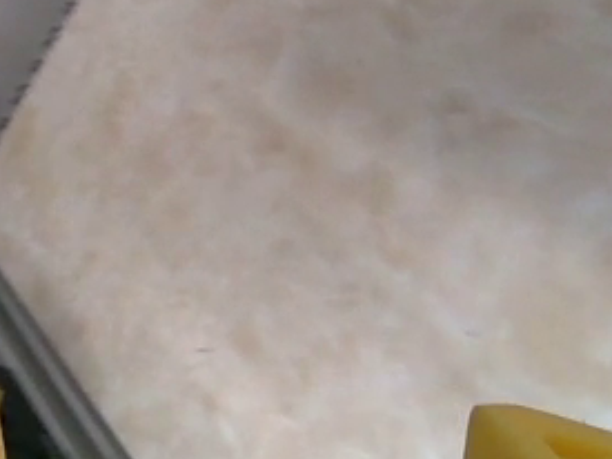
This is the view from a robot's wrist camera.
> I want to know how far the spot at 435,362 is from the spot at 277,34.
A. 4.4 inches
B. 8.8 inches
B
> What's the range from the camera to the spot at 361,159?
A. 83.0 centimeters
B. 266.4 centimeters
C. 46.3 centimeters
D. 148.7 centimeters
C
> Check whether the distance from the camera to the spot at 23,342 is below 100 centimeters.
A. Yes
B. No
A
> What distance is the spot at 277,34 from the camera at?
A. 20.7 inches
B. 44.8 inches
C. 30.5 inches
A
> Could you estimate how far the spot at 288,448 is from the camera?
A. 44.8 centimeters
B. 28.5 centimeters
A
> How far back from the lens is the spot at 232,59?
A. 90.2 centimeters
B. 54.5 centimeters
B
